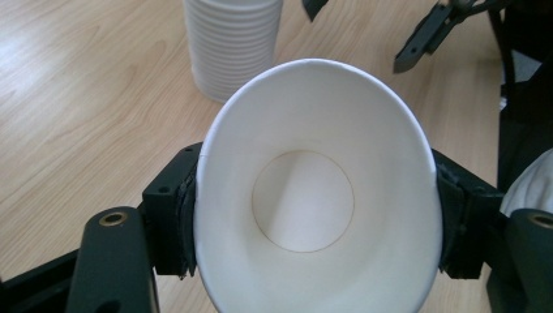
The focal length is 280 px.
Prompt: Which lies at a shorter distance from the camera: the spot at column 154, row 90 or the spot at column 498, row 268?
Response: the spot at column 498, row 268

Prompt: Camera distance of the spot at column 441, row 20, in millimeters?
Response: approx. 157 millimetres

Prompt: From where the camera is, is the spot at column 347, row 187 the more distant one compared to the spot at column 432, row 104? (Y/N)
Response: N

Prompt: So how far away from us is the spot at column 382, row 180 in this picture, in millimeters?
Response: approx. 96 millimetres

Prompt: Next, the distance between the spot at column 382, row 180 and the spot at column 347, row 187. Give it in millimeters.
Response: approx. 30 millimetres

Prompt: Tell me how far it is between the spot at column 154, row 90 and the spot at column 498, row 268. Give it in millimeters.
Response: approx. 262 millimetres

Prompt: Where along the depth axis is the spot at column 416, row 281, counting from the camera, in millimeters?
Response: approx. 75 millimetres

